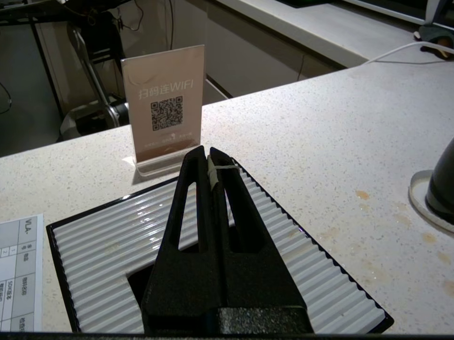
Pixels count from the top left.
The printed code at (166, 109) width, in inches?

About 1.7 inches, judging by the image.

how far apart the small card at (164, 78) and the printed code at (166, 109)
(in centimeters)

Estimated: 4.2 centimeters.

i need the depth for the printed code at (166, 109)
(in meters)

Roughly 0.392 meters.

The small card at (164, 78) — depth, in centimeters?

Approximately 36.2 centimeters.

